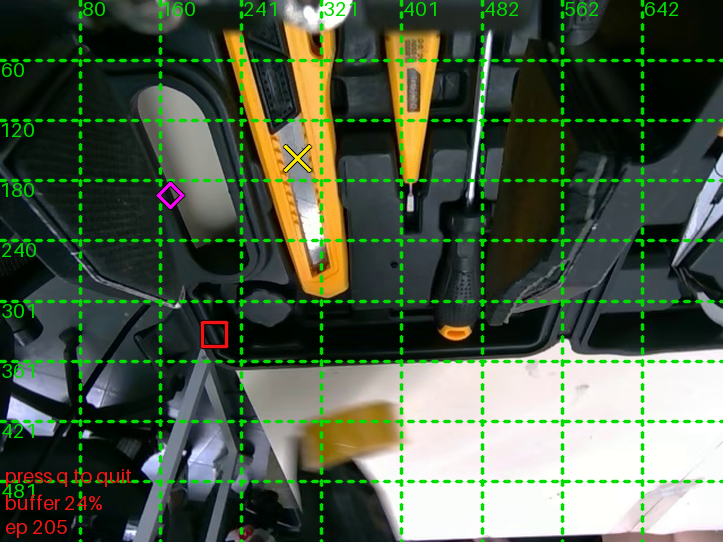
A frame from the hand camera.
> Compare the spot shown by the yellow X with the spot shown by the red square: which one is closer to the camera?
Between the spot shown by the yellow X and the spot shown by the red square, the one that comes first in depth is the spot shown by the yellow X.
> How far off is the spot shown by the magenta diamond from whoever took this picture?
The distance from the camera to the spot shown by the magenta diamond is 18.2 centimeters.
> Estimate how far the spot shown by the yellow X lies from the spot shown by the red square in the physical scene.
The straight-line distance between the spot shown by the red square and the spot shown by the yellow X is 11.4 centimeters.
